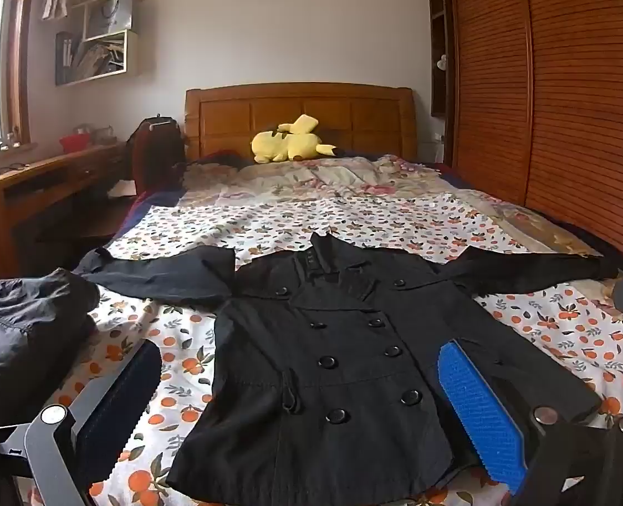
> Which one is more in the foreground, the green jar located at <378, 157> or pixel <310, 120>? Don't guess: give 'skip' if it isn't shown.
skip
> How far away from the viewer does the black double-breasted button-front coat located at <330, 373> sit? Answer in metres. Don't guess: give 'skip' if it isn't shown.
About 0.4 meters.
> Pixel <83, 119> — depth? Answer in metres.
About 1.9 meters.
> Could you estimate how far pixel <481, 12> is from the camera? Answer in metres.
About 1.2 meters.
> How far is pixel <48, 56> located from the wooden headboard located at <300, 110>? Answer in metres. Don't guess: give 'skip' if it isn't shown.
About 1.7 meters.
